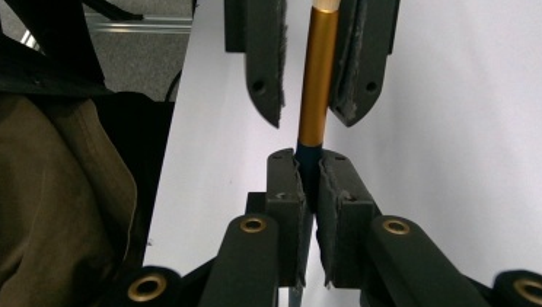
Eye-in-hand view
### does the makeup brush at (x=318, y=70) sit further than 0.07 m away from the lens
Return a boolean.
True

### If I'm looking through this camera, how far away is the spot at (x=92, y=25)? Use a full sentence.
From the lens, the spot at (x=92, y=25) is about 1.100 m away.

### From this vantage point, how far off is the spot at (x=430, y=15)? Tell me briefly.
The spot at (x=430, y=15) is at a depth of 0.259 m.

### Does the spot at (x=497, y=138) fall at a range of less than 0.3 m from the camera? Return a boolean.
True

### Which of the spot at (x=497, y=232) or the spot at (x=510, y=114) is the shorter distance from the camera? Use a full sentence.
Between the spot at (x=497, y=232) and the spot at (x=510, y=114), the one closer to the camera is the spot at (x=497, y=232).

### I'm trying to figure out if the spot at (x=230, y=146) or the spot at (x=211, y=38) is closer to the camera. Which? Use a full sentence.
Of the two, the spot at (x=230, y=146) and the spot at (x=211, y=38), the one nearest the camera is the spot at (x=230, y=146).

### How far apart, point to point, are the makeup brush at (x=318, y=70) and the spot at (x=497, y=232)? Use a full sentence.
The distance from the makeup brush at (x=318, y=70) to the spot at (x=497, y=232) is 0.164 m.

